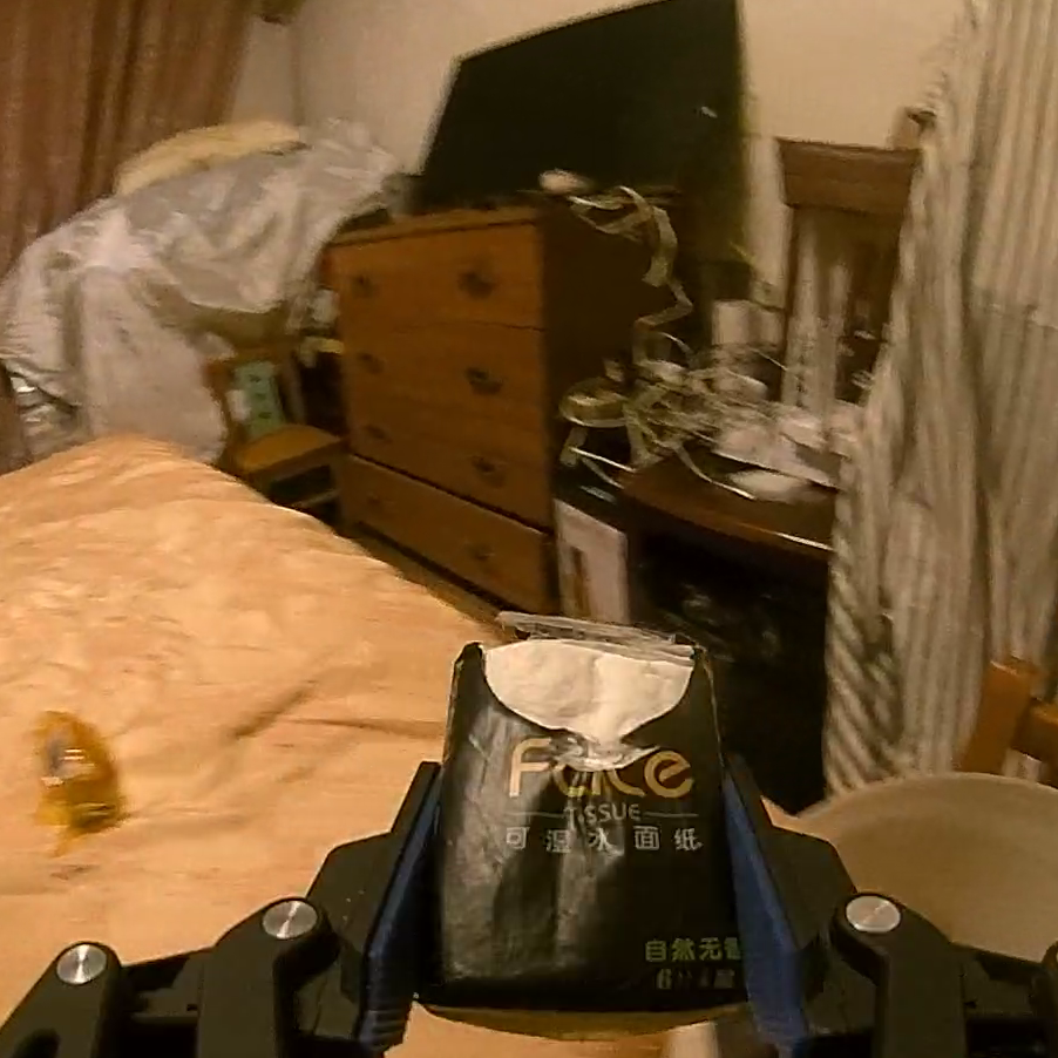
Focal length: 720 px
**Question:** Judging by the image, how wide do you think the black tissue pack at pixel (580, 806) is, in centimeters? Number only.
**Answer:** 4.3

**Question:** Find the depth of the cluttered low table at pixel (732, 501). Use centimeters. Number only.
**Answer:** 98.4

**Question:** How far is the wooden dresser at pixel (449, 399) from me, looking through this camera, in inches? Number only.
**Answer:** 55.5

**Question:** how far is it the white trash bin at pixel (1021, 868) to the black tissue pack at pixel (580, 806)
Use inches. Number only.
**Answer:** 13.5

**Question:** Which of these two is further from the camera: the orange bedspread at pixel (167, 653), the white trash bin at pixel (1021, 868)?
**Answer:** orange bedspread

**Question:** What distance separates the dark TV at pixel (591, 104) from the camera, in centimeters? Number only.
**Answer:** 124.0

